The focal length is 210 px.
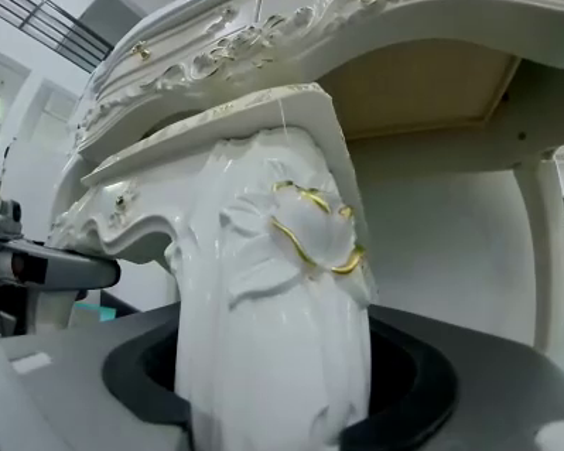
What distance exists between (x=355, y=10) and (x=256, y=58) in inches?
3.29

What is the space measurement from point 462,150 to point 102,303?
4.846 feet

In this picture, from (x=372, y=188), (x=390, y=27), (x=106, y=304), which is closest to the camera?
(x=390, y=27)

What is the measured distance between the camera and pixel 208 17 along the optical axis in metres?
0.199

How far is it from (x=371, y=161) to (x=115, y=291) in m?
1.150

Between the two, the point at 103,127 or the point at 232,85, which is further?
the point at 103,127

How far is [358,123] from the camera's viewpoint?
0.351 meters

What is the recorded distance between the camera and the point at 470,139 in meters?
0.329

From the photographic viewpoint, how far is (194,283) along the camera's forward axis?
2.96 inches

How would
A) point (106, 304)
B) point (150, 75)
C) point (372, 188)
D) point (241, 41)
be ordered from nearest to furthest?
1. point (241, 41)
2. point (150, 75)
3. point (372, 188)
4. point (106, 304)

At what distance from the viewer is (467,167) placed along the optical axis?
336mm

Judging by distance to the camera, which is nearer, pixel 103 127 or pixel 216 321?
pixel 216 321

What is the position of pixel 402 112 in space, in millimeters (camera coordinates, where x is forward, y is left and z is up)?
(308, -211, 190)

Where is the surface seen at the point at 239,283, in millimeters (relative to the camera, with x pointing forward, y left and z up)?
(69, 14, -19)

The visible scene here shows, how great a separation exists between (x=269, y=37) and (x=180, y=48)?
0.160m

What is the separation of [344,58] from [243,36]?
8.9cm

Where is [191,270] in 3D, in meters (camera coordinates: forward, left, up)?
(0.078, 0.034, -0.018)

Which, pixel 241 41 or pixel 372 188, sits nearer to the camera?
pixel 241 41

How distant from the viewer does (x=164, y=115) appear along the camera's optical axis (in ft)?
0.734

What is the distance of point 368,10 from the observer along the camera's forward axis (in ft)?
0.323

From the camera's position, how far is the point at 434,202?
1.217 ft

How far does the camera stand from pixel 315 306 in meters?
0.068

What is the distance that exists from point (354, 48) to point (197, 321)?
0.195 meters
